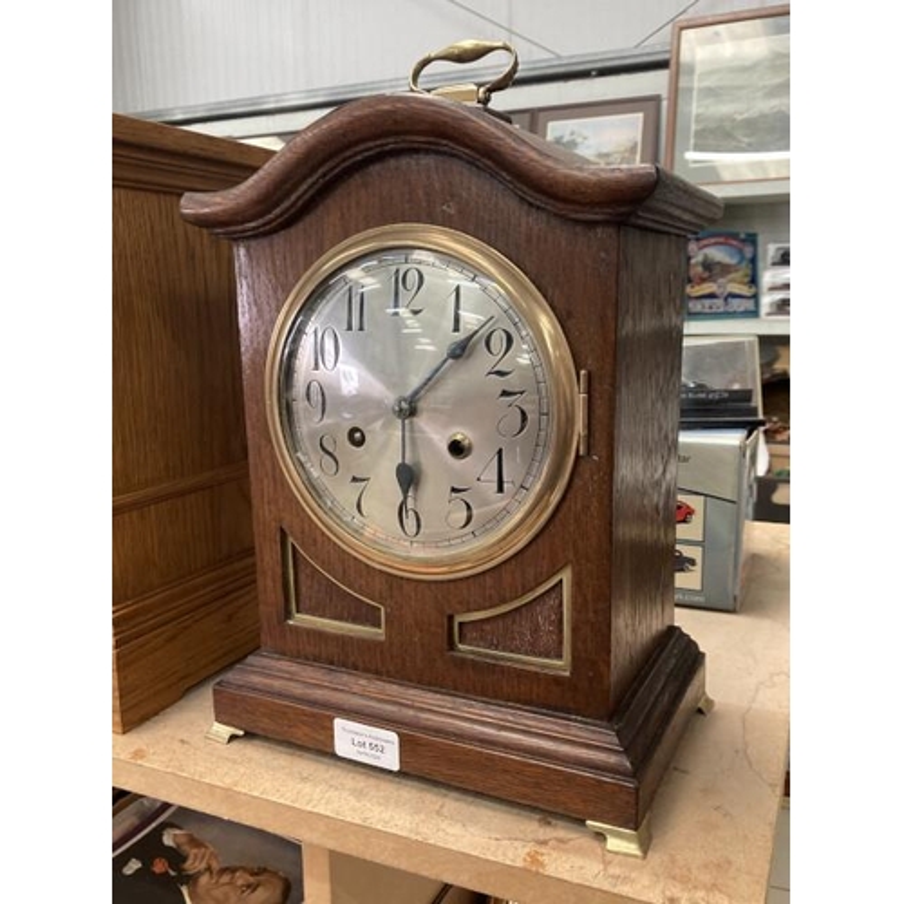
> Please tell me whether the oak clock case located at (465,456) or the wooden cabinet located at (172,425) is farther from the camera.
The wooden cabinet is more distant.
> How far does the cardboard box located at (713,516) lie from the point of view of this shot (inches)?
Around 36.4 in.
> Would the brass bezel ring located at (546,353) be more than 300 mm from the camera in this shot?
yes
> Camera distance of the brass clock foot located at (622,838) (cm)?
Around 64.6 cm.
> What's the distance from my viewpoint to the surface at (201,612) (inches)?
The camera is 32.1 in from the surface at (201,612).
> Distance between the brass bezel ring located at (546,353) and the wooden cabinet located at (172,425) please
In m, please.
It's about 0.263 m.
